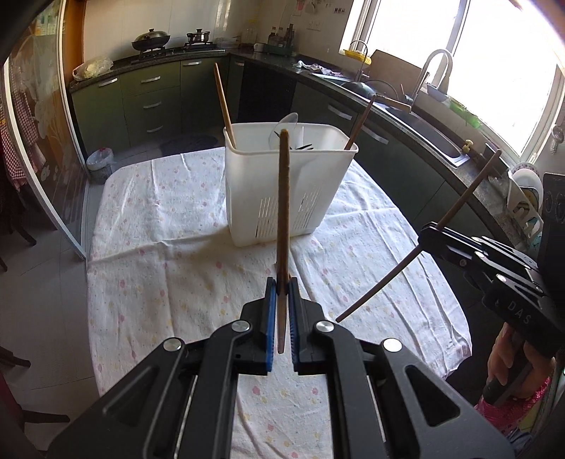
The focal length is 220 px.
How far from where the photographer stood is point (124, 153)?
4.569 feet

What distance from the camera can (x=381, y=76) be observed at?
3.049 ft

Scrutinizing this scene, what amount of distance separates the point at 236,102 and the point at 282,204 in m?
1.692

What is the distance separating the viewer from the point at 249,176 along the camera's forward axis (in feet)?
0.663

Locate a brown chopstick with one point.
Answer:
(283, 197)

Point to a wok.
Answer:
[152,38]

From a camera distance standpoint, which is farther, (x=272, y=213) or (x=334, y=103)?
(x=334, y=103)

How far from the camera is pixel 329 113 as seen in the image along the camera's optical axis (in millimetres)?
811

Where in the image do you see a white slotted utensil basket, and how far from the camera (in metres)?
[247,183], 0.210 metres

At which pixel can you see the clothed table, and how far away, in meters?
(169,269), 0.261 meters

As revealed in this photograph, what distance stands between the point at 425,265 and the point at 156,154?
74.56 inches

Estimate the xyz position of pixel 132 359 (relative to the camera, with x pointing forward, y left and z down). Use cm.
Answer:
(17.7, 17.4, 15.1)

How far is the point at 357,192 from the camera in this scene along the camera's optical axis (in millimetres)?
433

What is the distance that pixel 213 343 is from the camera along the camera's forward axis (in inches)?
2.67

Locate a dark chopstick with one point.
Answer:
(471,188)

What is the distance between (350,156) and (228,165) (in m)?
0.132

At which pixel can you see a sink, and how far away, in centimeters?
(423, 131), 82.0 centimeters

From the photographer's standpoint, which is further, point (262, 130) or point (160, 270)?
point (160, 270)

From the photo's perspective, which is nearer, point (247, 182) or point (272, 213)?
point (247, 182)

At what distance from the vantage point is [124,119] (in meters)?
1.184

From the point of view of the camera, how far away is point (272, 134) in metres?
0.225

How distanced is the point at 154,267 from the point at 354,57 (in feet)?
5.281

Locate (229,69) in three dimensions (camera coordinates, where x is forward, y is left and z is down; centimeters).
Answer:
(133.7, 40.3, -128.7)
